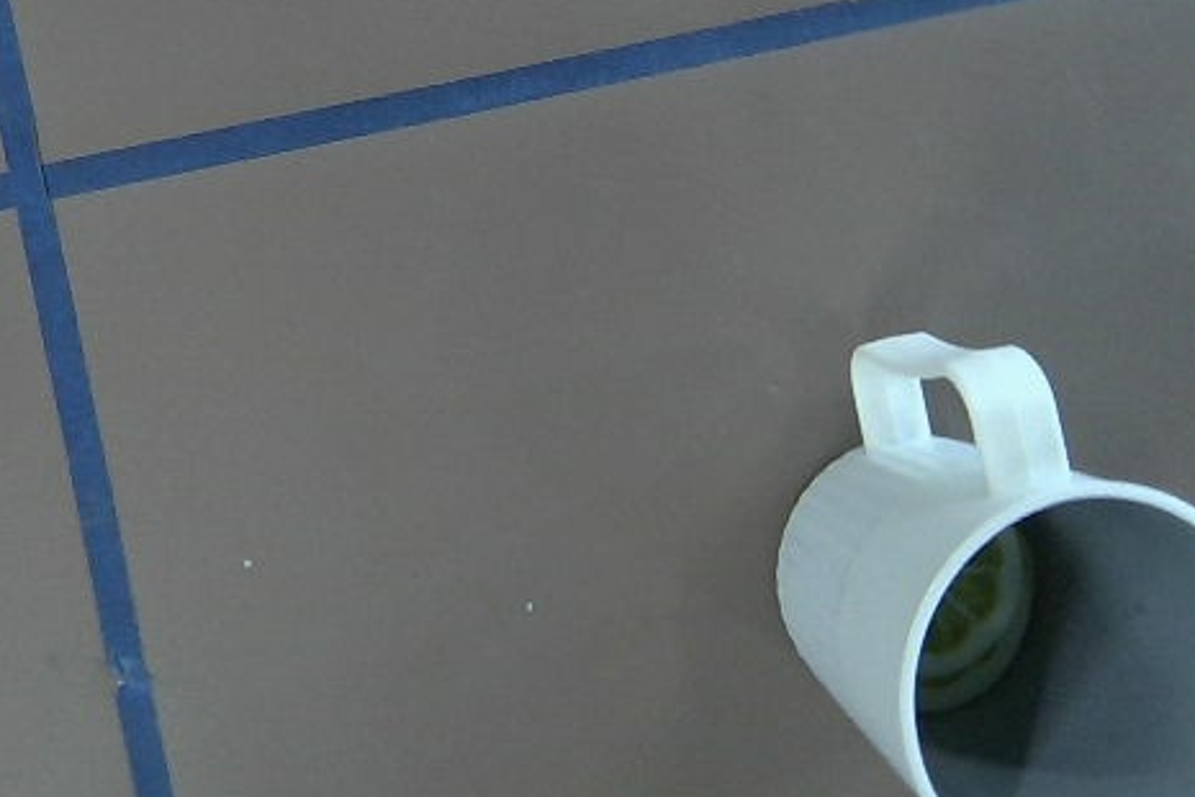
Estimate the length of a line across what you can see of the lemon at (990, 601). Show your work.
Actual size ≈ 5.4 cm
Edge pixels: (940, 712), (1022, 532)
Size in pixels = √((1022 - 940)² + (712 - 532)²) = 198 px
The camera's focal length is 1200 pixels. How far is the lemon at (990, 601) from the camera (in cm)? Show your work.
Distance = focal length × actual size / size in pixels = 1200 × 5.4 / 198 = 32.7 cm
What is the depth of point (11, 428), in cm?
32.7
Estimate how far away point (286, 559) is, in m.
0.332
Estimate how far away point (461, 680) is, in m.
0.334
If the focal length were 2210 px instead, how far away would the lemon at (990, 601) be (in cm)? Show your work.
Distance = focal length × actual size / size in pixels = 2210 × 5.4 / 198 = 60.3 cm
